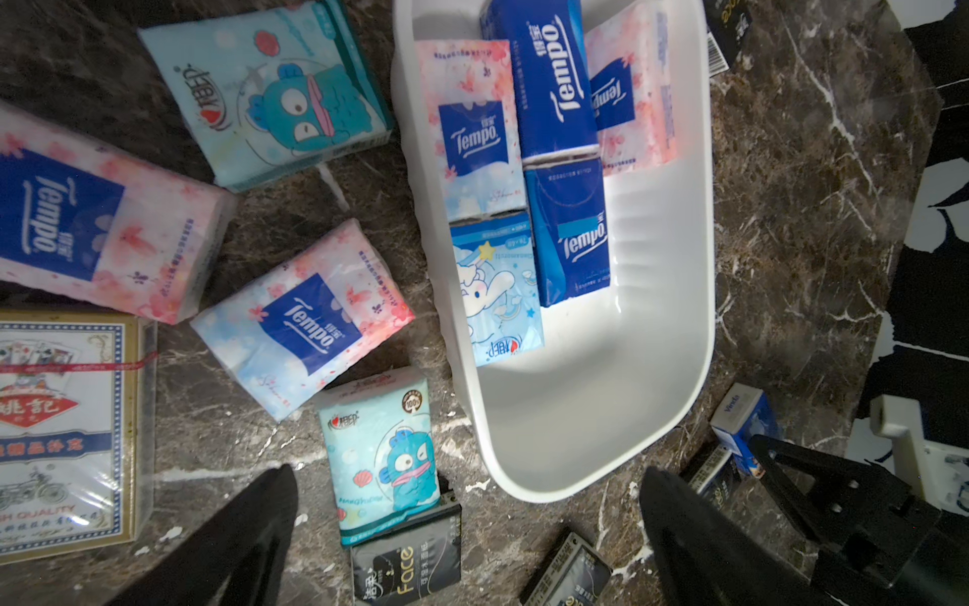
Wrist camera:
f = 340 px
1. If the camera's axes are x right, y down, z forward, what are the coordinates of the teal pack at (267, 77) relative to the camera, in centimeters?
-7.9, -7.7, 12.9
